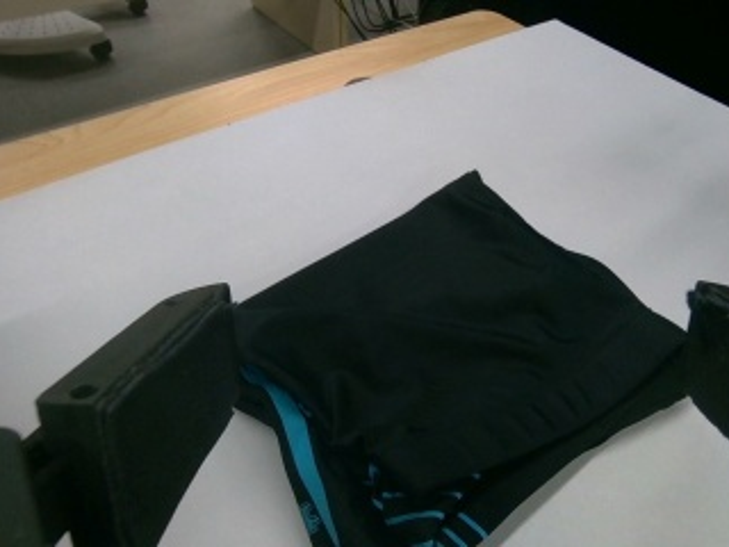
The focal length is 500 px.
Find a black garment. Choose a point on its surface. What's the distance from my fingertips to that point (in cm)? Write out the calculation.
Where the fingertips would meet: pixel (450, 306), depth ≈ 11.4 cm
Black garment: pixel (456, 352), depth ≈ 23.6 cm
Ahead = object depth - fingertip depth = 23.6 - 11.4 = 12.2 cm
Right of the fingertips ≈ 1.4 cm
Down from the fingertips ≈ 3.0 cm
Straight-line distance = √(ahead² + right² + down²) = √(12.2² + 1.4² + 3.0²) = 12.6 cm
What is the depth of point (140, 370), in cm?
6.3
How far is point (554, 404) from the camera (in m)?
0.217
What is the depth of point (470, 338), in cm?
24.0
